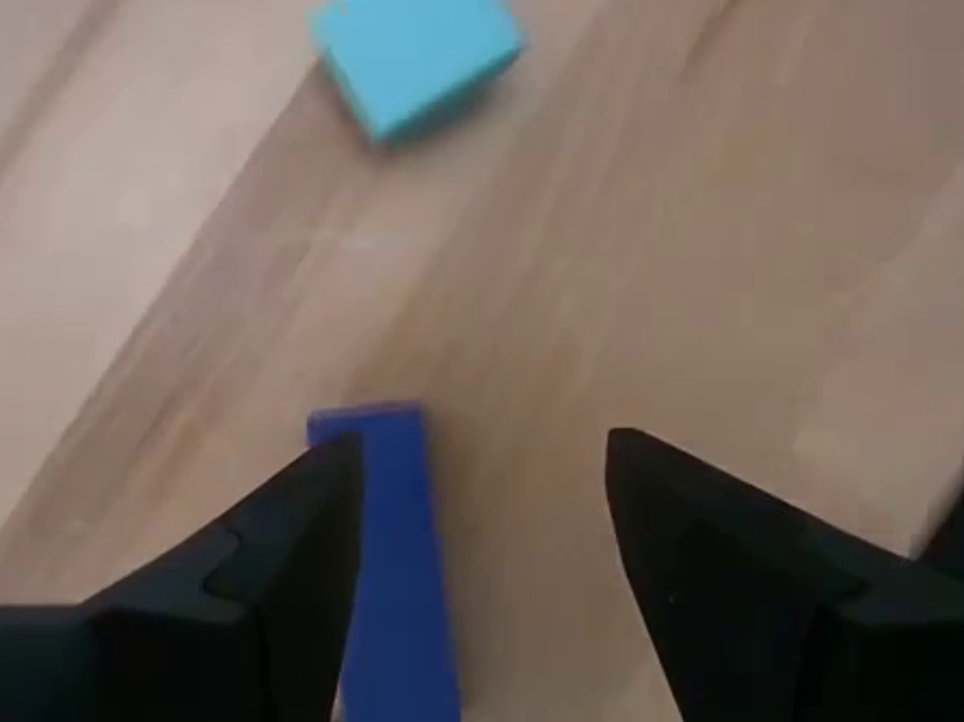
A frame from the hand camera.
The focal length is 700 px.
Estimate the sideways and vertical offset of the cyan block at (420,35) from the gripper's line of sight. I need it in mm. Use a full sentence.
Getting the TCP in line with the cyan block at (420,35) takes 9 millimeters left and 65 millimeters up.
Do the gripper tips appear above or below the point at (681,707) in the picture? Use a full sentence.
The gripper tips appear above the point at (681,707) in the picture.
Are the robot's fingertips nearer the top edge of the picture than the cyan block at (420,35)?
No.
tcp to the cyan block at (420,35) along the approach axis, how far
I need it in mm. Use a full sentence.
Projected onto the approach axis, the distance from the fingertips to the cyan block at (420,35) comes to 56 millimeters.
